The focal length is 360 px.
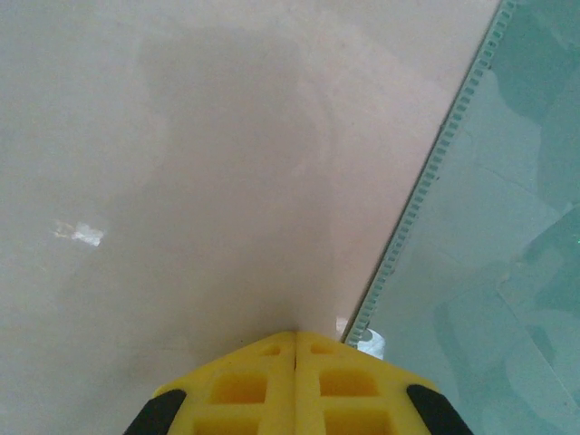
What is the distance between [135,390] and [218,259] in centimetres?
4.2

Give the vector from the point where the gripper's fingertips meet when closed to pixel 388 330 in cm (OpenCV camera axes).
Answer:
(2.5, -0.4, 0.4)

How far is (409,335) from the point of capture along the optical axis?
0.327 ft

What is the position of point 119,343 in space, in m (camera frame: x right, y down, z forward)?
(-0.041, 0.030, 0.085)

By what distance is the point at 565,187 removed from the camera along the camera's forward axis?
93 mm

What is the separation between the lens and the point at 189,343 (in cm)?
8.9

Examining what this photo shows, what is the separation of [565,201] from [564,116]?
2.3cm

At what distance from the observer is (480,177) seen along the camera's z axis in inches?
3.46

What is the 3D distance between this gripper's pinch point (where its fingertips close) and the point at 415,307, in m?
0.034

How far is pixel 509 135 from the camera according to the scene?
0.281ft

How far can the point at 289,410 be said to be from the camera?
58mm

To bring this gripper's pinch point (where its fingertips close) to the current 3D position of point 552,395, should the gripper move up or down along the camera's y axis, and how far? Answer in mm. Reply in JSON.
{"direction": "down", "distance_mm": 25}

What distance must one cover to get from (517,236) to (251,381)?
78 millimetres

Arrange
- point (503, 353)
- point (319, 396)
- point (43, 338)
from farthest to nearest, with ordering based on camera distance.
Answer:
1. point (503, 353)
2. point (43, 338)
3. point (319, 396)

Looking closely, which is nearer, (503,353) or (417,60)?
(417,60)

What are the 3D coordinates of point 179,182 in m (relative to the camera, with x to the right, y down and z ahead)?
(-0.024, -0.007, 0.076)

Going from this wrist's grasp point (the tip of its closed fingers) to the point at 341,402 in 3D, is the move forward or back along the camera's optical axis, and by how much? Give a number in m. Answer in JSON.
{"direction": "back", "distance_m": 0.034}

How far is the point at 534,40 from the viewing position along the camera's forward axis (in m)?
0.080

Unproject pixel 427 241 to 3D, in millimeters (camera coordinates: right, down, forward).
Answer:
(35, 6, 91)

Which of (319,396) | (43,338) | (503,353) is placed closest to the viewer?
(319,396)

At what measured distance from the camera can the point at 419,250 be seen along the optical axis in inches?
3.61

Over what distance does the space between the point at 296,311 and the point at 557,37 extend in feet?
0.291

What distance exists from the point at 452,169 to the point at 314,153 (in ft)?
0.114

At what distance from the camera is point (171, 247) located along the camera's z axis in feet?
0.264

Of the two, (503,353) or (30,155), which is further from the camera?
(503,353)

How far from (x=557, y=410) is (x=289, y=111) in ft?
0.440
